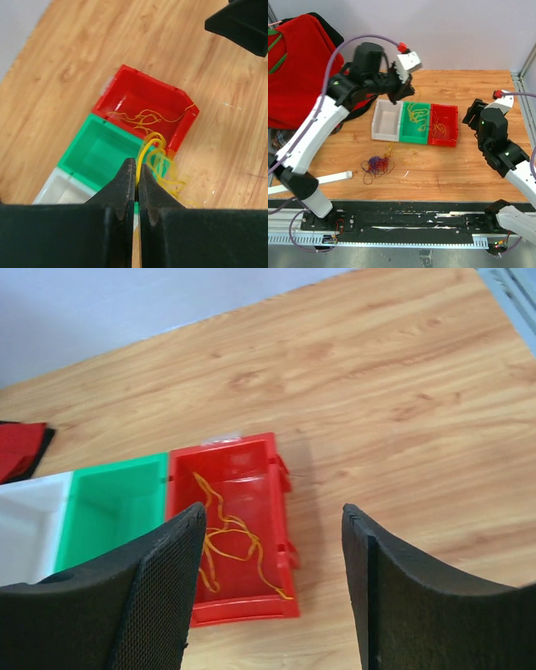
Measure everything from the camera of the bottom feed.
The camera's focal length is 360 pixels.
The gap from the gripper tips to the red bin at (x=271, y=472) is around twenty-one centimetres.
